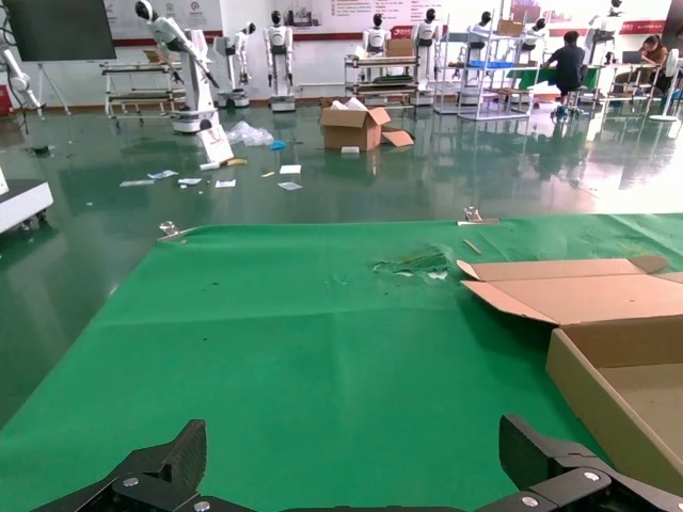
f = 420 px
Input: How far is point (503, 332) from where the picture was taken? Reply in plain English.
Output: Roughly 48.9 cm.
Input: Find the difference in distance from the camera, point (161, 93) versus point (444, 276). Reply in plain English.
Output: 457.9 cm.
Input: Give me the difference in range between point (458, 100) and point (339, 458), the first being farther. Reply in plain English.
Output: About 491.6 cm further away.
Input: Point (440, 369) vs point (523, 82): is the first one nearer the camera?
Output: yes
Input: Estimate the distance that separates point (440, 369) and point (444, 276). Reply in plain English.
Output: It's about 20.3 cm.
